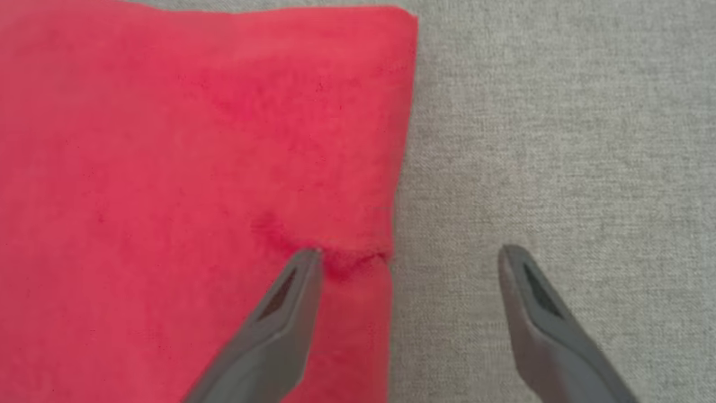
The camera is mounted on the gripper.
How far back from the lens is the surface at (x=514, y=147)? about 6 inches
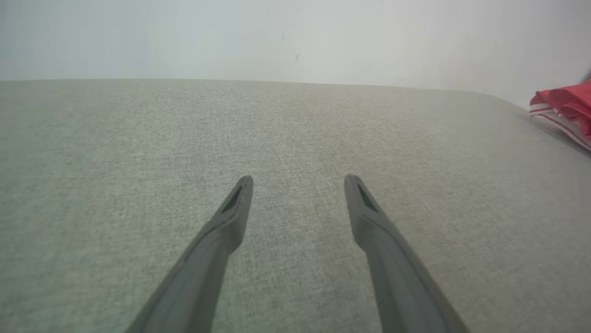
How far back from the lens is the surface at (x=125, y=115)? about 7 inches
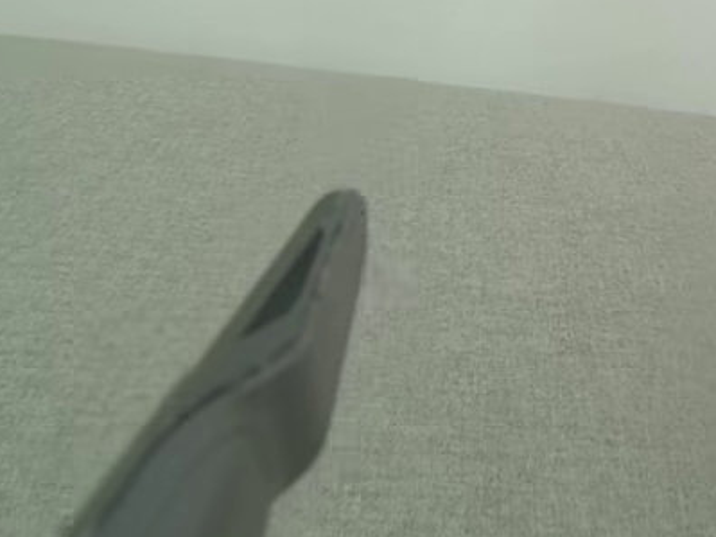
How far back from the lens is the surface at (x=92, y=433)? about 10 inches
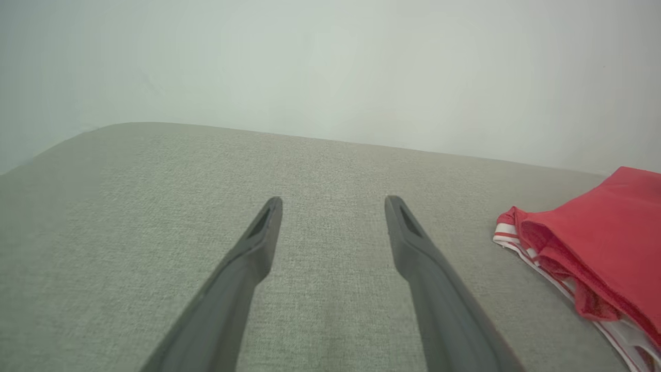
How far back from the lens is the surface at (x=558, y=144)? about 25 inches
